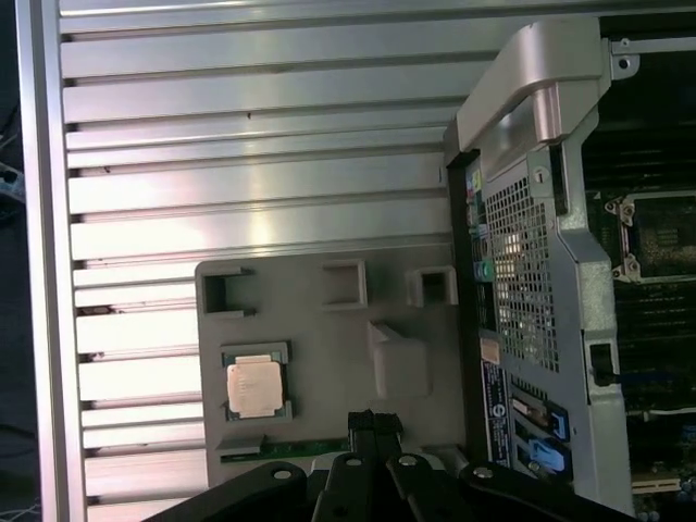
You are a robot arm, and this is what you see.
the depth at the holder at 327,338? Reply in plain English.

Close to 0.359 m.

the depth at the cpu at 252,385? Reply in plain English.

Close to 0.342 m.

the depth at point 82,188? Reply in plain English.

Close to 0.364 m.

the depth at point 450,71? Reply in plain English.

Close to 0.374 m.

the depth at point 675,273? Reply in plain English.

Close to 0.356 m.

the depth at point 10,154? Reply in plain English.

Close to 1.149 m.

